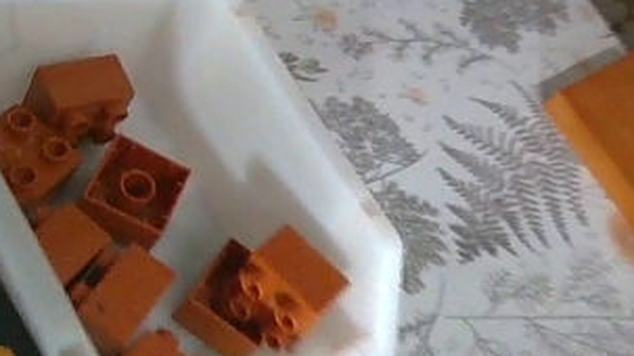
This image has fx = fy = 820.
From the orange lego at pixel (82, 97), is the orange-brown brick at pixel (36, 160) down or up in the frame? Down.
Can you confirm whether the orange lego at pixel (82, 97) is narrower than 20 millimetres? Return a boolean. False
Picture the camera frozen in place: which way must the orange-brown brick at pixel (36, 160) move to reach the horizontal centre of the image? Right.
